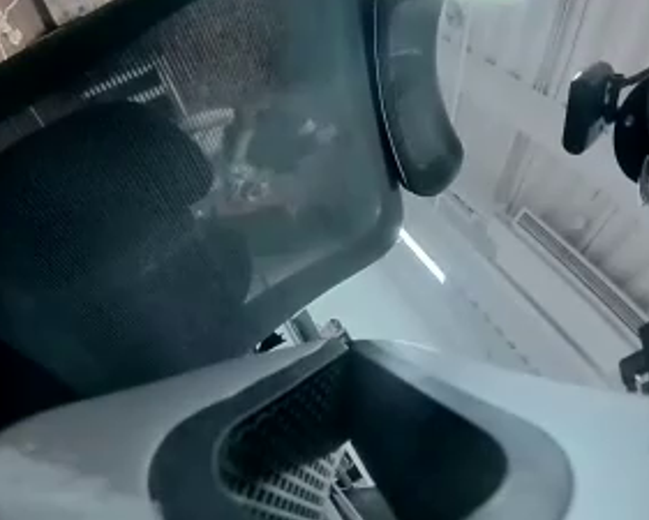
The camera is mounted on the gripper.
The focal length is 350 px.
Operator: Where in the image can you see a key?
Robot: key not found
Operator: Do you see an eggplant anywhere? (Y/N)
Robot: N
